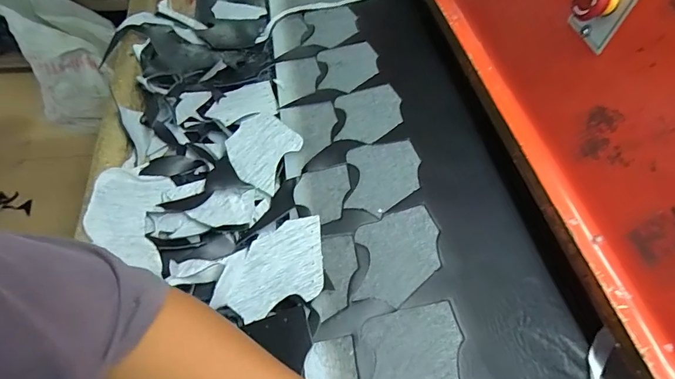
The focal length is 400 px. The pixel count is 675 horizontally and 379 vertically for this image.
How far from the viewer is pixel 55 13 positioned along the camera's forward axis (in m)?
1.415

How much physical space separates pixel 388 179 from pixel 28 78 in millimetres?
1831

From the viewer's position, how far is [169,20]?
64.3 centimetres

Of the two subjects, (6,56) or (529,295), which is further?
(6,56)

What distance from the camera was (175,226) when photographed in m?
0.470

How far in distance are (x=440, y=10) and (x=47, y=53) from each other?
4.211 ft

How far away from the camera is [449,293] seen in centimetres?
43.7

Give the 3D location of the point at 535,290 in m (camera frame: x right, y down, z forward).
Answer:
(0.222, 0.113, 0.446)

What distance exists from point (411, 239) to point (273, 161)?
20.6 cm

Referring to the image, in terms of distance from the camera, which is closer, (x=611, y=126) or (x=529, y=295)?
(x=611, y=126)

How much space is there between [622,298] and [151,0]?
2.632ft

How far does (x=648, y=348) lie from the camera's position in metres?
0.346

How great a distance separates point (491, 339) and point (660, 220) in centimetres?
18.8

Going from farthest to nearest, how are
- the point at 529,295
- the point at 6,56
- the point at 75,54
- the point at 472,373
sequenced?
the point at 6,56
the point at 75,54
the point at 529,295
the point at 472,373

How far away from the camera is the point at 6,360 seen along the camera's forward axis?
212mm

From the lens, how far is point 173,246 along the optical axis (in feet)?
1.473

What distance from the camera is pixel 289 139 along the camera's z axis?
1.793 ft

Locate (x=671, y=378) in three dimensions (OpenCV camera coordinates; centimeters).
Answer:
(27.9, 15.8, 33.3)

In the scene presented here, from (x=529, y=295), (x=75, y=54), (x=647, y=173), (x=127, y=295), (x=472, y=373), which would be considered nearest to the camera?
(x=127, y=295)

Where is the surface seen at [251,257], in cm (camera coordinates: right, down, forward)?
(-9.8, 7.8, 45.4)

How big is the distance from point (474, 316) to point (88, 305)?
1.163 ft

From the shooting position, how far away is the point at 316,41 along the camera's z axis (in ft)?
2.267

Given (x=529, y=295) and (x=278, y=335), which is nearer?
(x=278, y=335)
